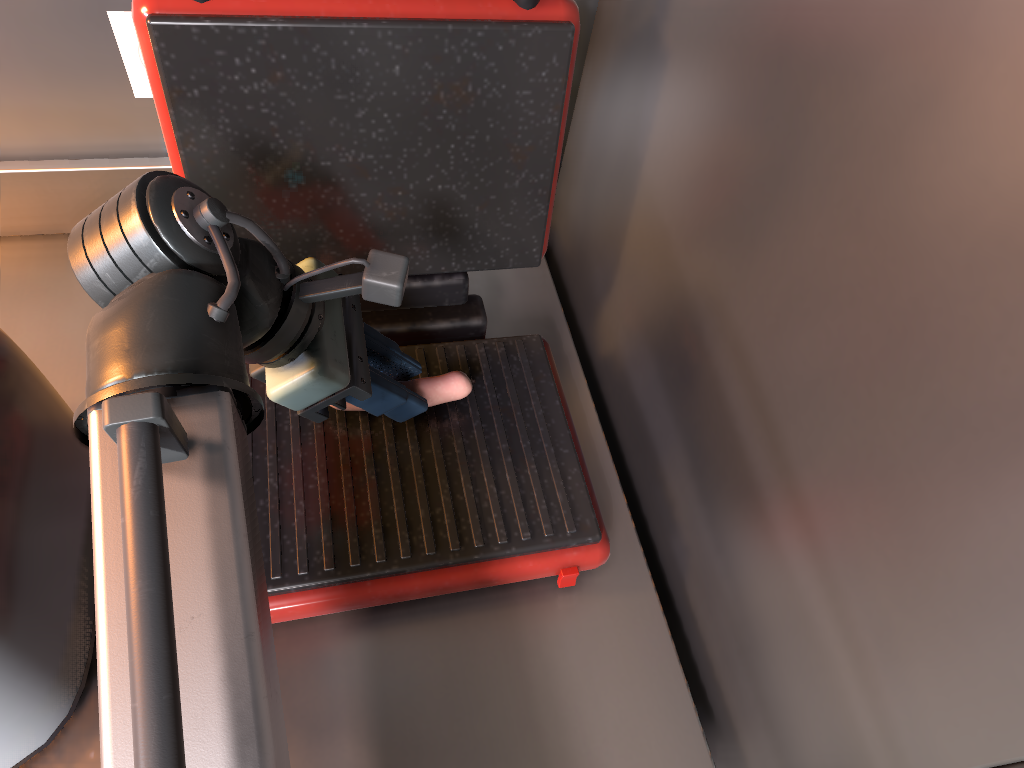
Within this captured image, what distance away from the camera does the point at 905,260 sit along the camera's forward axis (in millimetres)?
336

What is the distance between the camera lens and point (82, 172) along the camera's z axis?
0.666m

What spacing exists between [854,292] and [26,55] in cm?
66.1

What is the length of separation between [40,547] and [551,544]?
33.4 centimetres

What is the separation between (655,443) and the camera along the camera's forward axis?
63.1cm

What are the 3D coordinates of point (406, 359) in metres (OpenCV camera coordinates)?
(-0.083, -0.019, 0.557)

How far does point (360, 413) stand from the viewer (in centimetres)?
57.5

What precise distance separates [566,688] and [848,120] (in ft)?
1.376

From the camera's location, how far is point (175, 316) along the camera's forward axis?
0.333 m

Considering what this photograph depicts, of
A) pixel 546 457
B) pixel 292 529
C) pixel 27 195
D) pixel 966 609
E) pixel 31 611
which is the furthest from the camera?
pixel 27 195

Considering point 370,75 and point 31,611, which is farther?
point 370,75

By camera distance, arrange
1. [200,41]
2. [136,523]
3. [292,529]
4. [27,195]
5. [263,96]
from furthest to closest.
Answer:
[27,195], [292,529], [263,96], [200,41], [136,523]

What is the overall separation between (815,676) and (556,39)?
0.452 metres

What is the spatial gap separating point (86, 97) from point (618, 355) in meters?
0.536

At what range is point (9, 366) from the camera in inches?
17.05

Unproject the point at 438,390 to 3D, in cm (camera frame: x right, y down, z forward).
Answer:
(-5.9, 0.5, 56.6)

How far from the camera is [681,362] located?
1.862 ft

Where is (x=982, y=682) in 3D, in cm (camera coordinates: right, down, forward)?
(21.0, 13.4, 31.7)

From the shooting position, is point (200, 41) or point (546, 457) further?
point (546, 457)

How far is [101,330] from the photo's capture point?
33.1 cm

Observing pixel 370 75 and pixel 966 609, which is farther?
pixel 370 75

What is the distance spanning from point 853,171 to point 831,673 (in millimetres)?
287

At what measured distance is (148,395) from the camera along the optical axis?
10.70 inches
